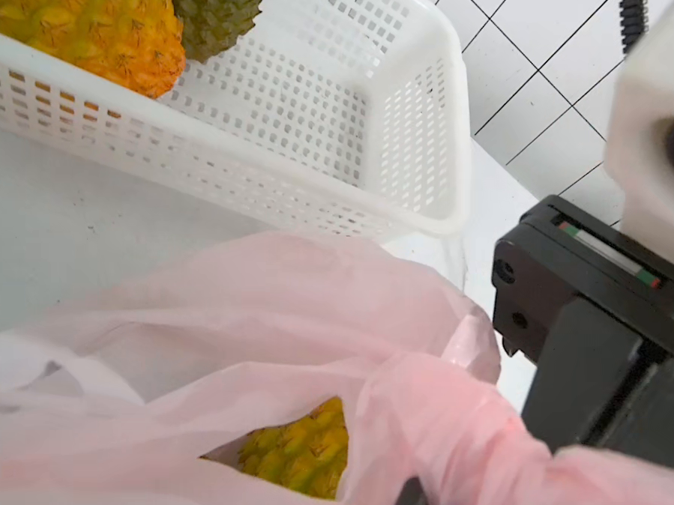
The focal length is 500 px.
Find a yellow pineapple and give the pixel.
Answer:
[297, 452]

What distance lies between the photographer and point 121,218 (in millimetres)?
354

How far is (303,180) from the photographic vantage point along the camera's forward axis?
0.31 m

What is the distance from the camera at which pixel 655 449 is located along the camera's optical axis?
9.4cm

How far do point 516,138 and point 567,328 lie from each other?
55.6 centimetres

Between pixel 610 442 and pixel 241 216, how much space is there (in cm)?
32.3

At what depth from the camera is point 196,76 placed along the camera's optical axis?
1.412 feet

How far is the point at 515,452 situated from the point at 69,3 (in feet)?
0.98

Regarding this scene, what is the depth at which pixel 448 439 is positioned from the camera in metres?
0.09

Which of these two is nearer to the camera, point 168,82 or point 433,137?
point 168,82

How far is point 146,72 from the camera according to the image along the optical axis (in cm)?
32.4

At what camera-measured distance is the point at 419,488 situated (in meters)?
0.09

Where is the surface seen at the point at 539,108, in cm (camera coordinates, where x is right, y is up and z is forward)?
(25.1, 16.7, 57.6)

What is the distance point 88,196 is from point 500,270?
0.29 metres

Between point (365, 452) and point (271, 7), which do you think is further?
point (271, 7)

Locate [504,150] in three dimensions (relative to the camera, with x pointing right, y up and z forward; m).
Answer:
(0.225, 0.127, 0.636)

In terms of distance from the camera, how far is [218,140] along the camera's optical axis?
28.5cm

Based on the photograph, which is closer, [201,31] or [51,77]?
[51,77]
